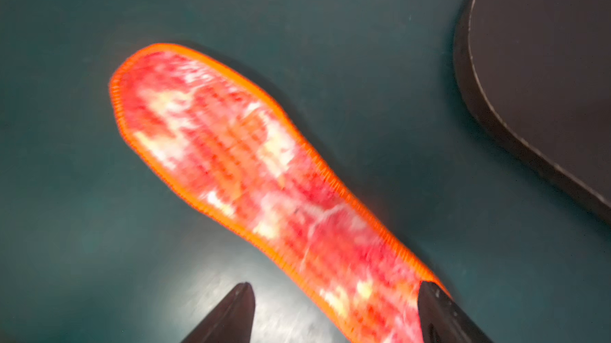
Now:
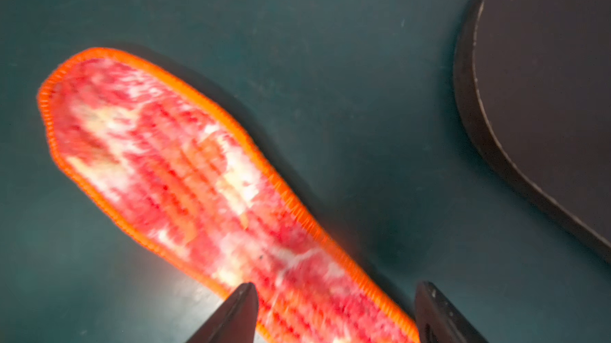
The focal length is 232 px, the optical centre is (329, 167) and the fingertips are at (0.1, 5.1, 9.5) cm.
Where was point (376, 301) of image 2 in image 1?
[394, 248]
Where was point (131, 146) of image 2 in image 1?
[186, 123]
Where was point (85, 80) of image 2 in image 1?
[149, 69]
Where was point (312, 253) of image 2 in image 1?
[338, 208]
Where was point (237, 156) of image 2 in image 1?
[275, 128]
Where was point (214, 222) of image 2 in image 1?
[255, 184]
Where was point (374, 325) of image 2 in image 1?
[392, 269]
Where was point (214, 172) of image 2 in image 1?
[256, 142]
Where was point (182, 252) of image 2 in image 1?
[228, 211]
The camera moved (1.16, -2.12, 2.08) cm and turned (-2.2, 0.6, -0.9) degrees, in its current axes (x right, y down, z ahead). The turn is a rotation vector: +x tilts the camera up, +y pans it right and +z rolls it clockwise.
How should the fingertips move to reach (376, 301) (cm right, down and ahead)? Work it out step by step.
In image 1: (394, 248)
Lens distortion: small
Without the rotation = (394, 248) rotated by (2.2, -0.6, 0.9) degrees = (389, 239)
Parallax in y = 239 - 301 = -62 px
Pixels from centre = 239 - 167 = 72 px
Depth = (focal length * move down - pixels from centre * move ahead) / parallax = (232 * (-2.12) - 72 * 2.08) / (-62) = (-491.84 - 149.76) / (-62) = -641.6 / (-62) = 10.3 cm
Right of the camera: about 2.1 cm
Down from the camera: about 5.5 cm
Offset = (right, down, depth) - fingertips = (2.1, 5.5, 10.3) - (0.1, 5.1, 9.5) = (2.0, 0.4, 0.8) cm
Between the fingers? maybe
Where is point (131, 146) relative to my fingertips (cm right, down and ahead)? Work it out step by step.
In image 1: (186, 123)
Lens distortion: small
Without the rotation = (186, 123) rotated by (2.2, -0.6, 0.9) degrees = (182, 111)
Parallax in x = 182 - 131 = 51 px
Pixels from centre = 182 - 329 = -147 px
Depth = (focal length * move right - pixels from centre * move ahead) / parallax = (232 * 1.16 - (-147) * 2.08) / 51 = (269.12 - (-305.76)) / 51 = 574.88 / 51 = 11.3 cm
Right of the camera = (x - centre x) * depth / focal length = (131 - 329) * 11.3 / 232 = -9.6 cm
Down from the camera = (y - centre y) * depth / focal length = (146 - 167) * 11.3 / 232 = -1.0 cm
Offset = (right, down, depth) - fingertips = (-9.6, -1.0, 11.3) - (0.1, 5.1, 9.5) = (-9.7, -6.1, 1.8) cm
Between the fingers? no
